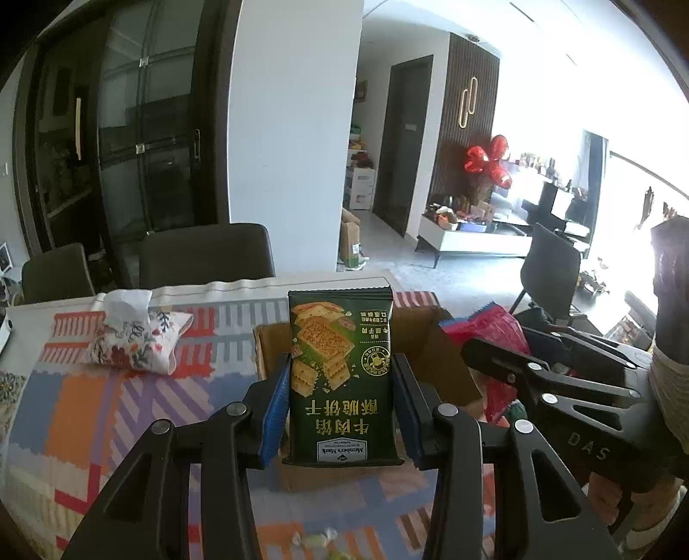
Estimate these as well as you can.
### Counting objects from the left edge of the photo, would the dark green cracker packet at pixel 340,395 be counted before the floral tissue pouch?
no

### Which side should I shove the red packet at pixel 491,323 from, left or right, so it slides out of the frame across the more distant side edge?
right

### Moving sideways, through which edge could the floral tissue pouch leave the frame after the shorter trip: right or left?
left

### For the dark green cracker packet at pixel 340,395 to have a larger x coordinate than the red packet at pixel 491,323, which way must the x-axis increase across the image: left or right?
left

